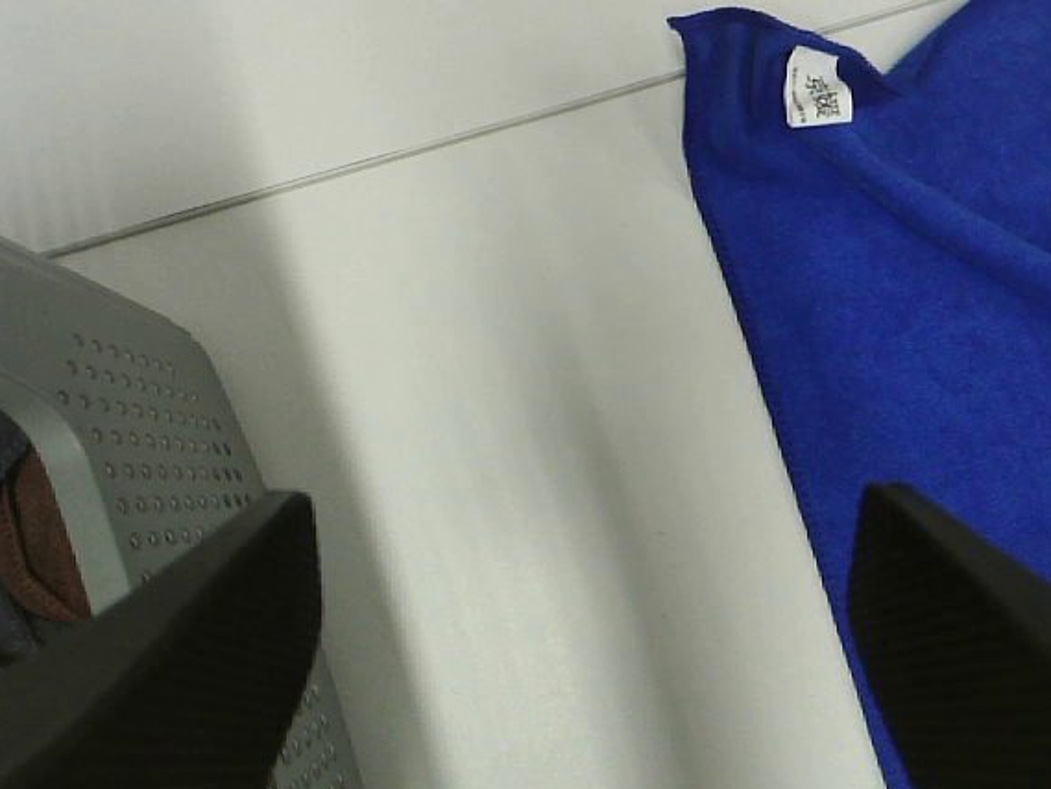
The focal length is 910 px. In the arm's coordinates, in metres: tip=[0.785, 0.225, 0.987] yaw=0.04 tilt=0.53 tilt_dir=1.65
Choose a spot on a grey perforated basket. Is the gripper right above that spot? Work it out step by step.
Grey perforated basket: at (117, 396)
Spot straight below the gripper: (585, 493)
Error right in the image ≈ -0.135 m
Error up in the image ≈ 0.030 m
Image right, in the arm's axes = (cos(yaw), sin(yaw)) = (cos(0.04), sin(0.04)) = (0.999, 0.040)
Image up, in the arm's axes = (-sin(yaw), cos(yaw)) = (-0.040, 0.999)
Move = error right · image right + error up · image up = -0.135 · (0.999, 0.040) + 0.030 · (-0.040, 0.999) = (-0.136, 0.025) m
Target = tip + move = (0.785, 0.225) + (-0.136, 0.025) = (0.649, 0.250) m
Distance to move = √((-0.136)² + 0.025²) = 0.138 m
Lined up (within 0.02 m)? 0.138 ≥ 0.02, so no
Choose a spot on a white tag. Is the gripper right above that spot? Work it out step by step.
White tag: at (819, 100)
Spot straight below the gripper: (585, 493)
Error right in the image ≈ 0.102 m
Error up in the image ≈ 0.171 m
Image right, in the arm's axes = (cos(yaw), sin(yaw)) = (cos(0.04), sin(0.04)) = (0.999, 0.040)
Image up, in the arm's axes = (-sin(yaw), cos(yaw)) = (-0.040, 0.999)
Move = error right · image right + error up · image up = 0.102 · (0.999, 0.040) + 0.171 · (-0.040, 0.999) = (0.095, 0.175) m
Target = tip + move = (0.785, 0.225) + (0.095, 0.175) = (0.880, 0.400) m
Distance to move = √(0.095² + 0.175²) = 0.199 m
Lined up (within 0.02 m)? 0.199 ≥ 0.02, so no
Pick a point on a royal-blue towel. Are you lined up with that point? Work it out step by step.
Royal-blue towel: at (950, 263)
Spot straight below the gripper: (585, 493)
Error right in the image ≈ 0.155 m
Error up in the image ≈ 0.098 m
Image right, in the arm's axes = (cos(yaw), sin(yaw)) = (cos(0.04), sin(0.04)) = (0.999, 0.040)
Image up, in the arm's axes = (-sin(yaw), cos(yaw)) = (-0.040, 0.999)
Move = error right · image right + error up · image up = 0.155 · (0.999, 0.040) + 0.098 · (-0.040, 0.999) = (0.151, 0.104) m
Target = tip + move = (0.785, 0.225) + (0.151, 0.104) = (0.936, 0.329) m
Distance to move = √(0.151² + 0.104²) = 0.183 m
Lined up (within 0.02 m)? 0.183 ≥ 0.02, so no
